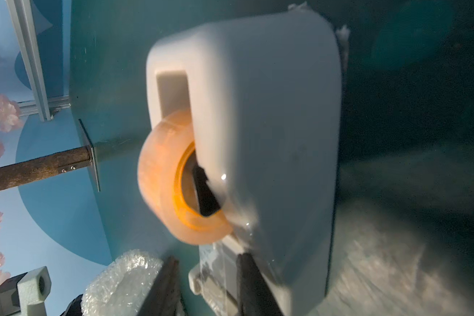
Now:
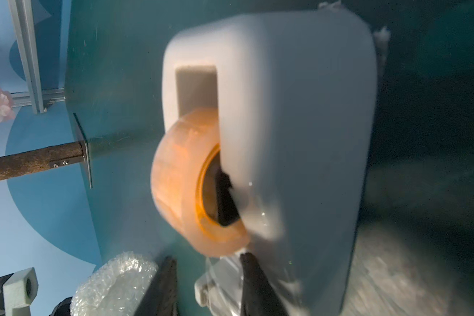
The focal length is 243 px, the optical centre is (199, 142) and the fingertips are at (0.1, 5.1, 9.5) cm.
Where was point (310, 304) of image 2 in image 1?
[290, 283]
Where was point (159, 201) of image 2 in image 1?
[145, 196]
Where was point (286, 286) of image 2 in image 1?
[266, 269]
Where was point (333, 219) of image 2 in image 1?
[307, 207]
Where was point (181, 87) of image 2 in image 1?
[162, 91]
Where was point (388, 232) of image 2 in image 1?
[361, 217]
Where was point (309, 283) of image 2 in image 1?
[288, 263]
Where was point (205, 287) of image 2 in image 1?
[198, 276]
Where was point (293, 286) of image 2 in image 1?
[272, 267]
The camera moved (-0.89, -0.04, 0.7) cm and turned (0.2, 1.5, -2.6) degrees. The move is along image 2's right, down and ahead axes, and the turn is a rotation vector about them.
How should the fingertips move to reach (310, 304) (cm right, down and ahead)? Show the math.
Match in image 1: (290, 283)
Lens distortion: small
With the camera's turn undone = (290, 283) rotated by (-0.2, -1.5, 2.6) degrees = (277, 287)
Parallax in x = 277 − 310 = -33 px
Pixels from centre = 277 − 199 = 78 px
Depth = (focal length × move right − pixels from centre × move ahead) / parallax = (243 × (-0.89) − 78 × 0.7) / (-33) = (-216.27 − 54.6) / (-33) = -270.87 / (-33) = 8.2 cm
Right of the camera ≈ 3.7 cm
Down from the camera ≈ 5.1 cm
Offset = (right, down, depth) − fingertips = (3.7, 5.1, 8.2) − (0.1, 5.1, 9.5) = (3.6, 0.0, -1.3) cm
Between the fingers? maybe
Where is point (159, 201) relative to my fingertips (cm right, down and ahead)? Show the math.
Match in image 1: (145, 196)
Lens distortion: small
With the camera's turn undone = (145, 196) rotated by (-0.2, -1.5, 2.6) degrees = (136, 195)
Parallax in x = 136 − 159 = -23 px
Pixels from centre = 136 − 199 = -63 px
Depth = (focal length × move right − pixels from centre × move ahead) / parallax = (243 × (-0.89) − (-63) × 0.7) / (-23) = (-216.27 − (-44.1)) / (-23) = -172.17 / (-23) = 7.5 cm
Right of the camera = (x − centre x) × depth / focal length = (159 − 199) × 7.5 / 243 = -1.2 cm
Down from the camera = (y − centre y) × depth / focal length = (201 − 142) × 7.5 / 243 = 1.8 cm
Offset = (right, down, depth) − fingertips = (-1.2, 1.8, 7.5) − (0.1, 5.1, 9.5) = (-1.3, -3.3, -2.0) cm
Between the fingers? no
